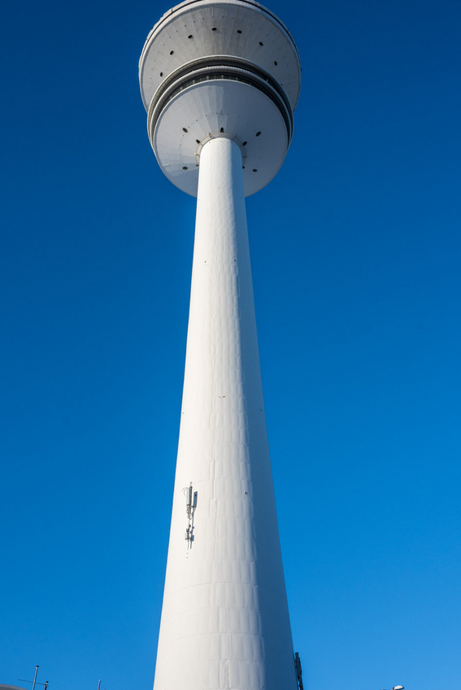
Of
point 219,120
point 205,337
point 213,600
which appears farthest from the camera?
point 219,120

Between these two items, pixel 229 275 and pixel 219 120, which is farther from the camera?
pixel 219 120

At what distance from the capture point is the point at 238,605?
2349cm

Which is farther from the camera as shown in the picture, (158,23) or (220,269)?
(158,23)

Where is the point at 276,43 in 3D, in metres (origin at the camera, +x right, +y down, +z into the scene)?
(2.76, -18.30, 40.80)

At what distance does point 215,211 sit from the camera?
3575 cm

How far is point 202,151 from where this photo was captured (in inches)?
1565

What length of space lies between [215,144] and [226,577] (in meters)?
25.1

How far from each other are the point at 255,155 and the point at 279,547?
82.3 feet

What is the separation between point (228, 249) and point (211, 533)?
1489 centimetres

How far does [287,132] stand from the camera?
138 feet

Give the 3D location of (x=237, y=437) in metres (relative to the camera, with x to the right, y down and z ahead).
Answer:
(0.30, 3.80, 27.53)

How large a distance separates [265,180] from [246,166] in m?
2.55

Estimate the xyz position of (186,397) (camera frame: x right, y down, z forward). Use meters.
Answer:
(-1.97, 2.35, 29.94)

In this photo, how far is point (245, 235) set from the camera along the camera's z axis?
3540 centimetres

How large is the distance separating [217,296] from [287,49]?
62.0 ft

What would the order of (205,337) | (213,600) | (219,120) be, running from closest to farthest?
(213,600), (205,337), (219,120)

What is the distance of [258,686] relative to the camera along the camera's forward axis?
72.1 ft

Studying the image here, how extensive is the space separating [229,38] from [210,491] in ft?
89.7

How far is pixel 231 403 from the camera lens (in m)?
28.5

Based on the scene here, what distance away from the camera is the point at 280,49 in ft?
135

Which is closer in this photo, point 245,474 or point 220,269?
point 245,474

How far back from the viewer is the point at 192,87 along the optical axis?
128 ft
